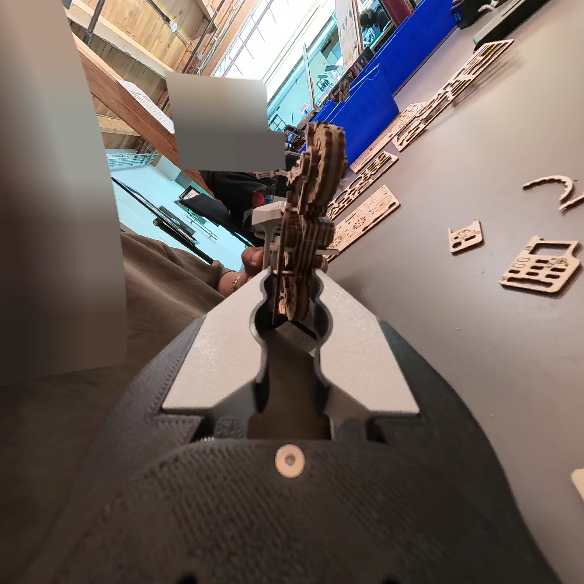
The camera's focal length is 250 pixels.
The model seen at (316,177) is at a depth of 11.9 centimetres.
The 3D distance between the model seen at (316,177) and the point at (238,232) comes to 119.0 centimetres.
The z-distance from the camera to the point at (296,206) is 13.9 centimetres.
